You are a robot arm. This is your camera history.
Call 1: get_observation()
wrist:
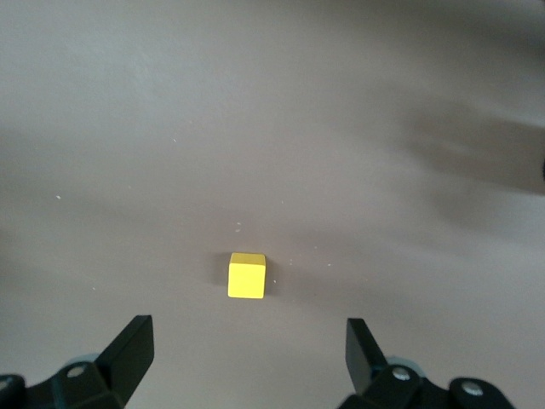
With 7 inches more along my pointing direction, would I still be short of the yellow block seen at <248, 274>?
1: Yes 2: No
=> 1
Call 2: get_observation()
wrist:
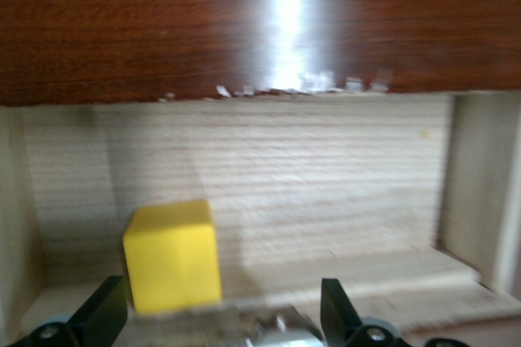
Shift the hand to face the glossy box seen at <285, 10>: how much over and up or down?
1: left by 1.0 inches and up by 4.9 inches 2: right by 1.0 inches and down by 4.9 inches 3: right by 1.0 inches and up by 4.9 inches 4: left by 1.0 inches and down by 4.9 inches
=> 3
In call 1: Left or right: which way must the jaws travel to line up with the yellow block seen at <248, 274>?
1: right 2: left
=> 2
